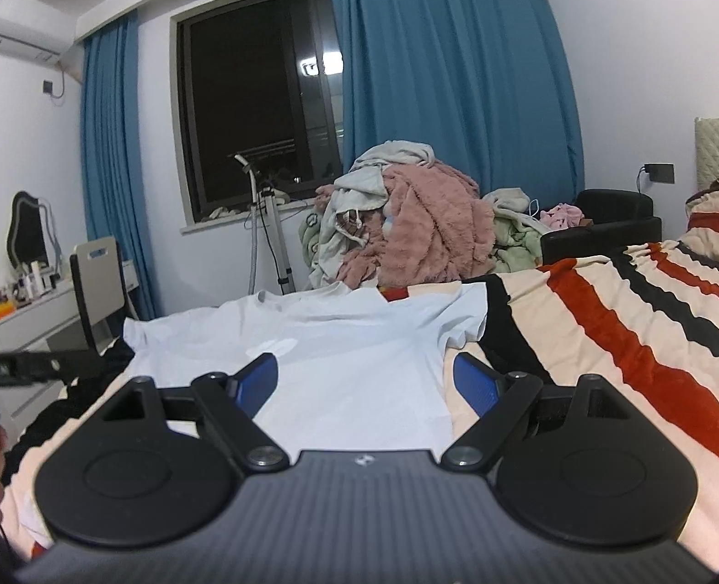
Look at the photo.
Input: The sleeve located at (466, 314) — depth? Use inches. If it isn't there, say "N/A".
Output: 23.9 in
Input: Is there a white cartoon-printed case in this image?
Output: nope
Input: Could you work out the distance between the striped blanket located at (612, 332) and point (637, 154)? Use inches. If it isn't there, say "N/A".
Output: 56.2 in
